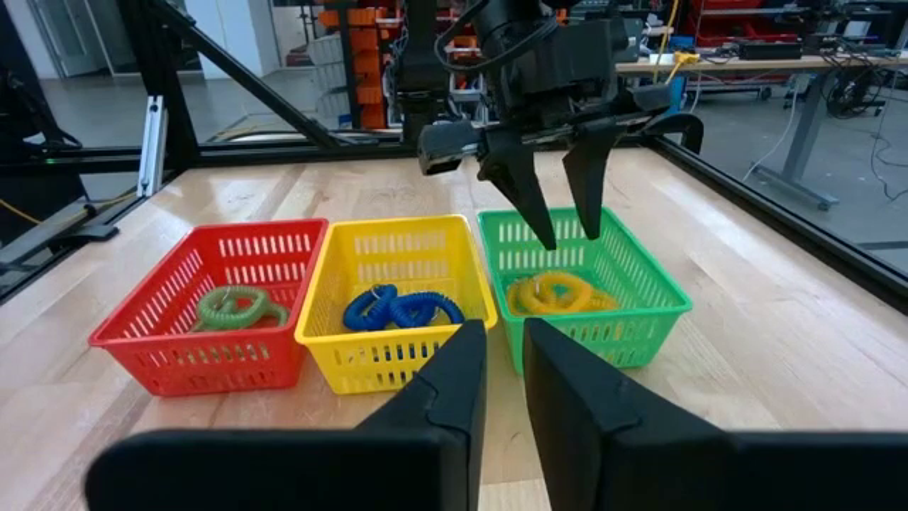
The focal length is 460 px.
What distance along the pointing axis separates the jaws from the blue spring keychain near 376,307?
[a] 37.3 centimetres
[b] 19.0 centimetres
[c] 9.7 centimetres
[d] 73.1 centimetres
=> [b]
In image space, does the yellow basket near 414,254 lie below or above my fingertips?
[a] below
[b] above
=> [b]
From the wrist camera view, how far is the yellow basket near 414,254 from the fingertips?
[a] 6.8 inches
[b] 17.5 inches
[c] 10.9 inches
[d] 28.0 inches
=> [c]
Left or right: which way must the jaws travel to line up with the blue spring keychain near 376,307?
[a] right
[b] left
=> [b]
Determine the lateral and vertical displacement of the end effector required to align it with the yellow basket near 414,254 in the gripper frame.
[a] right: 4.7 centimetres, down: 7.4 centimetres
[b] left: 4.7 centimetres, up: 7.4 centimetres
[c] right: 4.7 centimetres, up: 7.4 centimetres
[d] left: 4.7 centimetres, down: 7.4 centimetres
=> [d]
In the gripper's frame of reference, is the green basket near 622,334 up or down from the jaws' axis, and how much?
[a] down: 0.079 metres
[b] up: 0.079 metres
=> [a]
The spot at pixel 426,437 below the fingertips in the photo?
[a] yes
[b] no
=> [a]
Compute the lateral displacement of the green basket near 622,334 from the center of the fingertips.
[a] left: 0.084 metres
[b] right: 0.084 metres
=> [b]
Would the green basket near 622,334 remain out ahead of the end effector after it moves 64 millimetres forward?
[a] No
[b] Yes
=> [b]
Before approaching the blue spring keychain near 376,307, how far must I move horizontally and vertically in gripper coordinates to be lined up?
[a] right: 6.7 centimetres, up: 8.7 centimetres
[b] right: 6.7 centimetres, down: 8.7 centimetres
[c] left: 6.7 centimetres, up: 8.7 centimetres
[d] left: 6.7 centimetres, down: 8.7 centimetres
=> [d]
